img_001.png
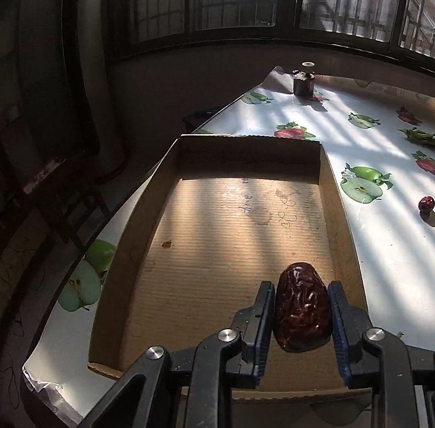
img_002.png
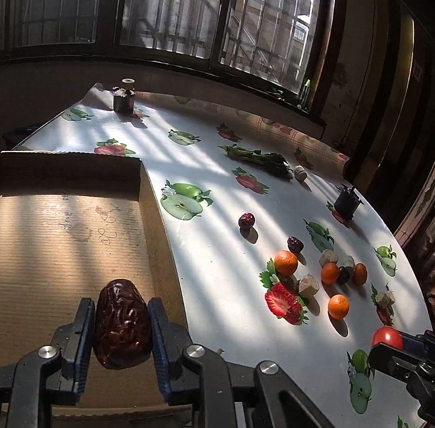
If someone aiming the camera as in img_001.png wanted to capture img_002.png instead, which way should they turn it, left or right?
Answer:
right
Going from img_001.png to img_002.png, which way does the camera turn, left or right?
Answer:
right
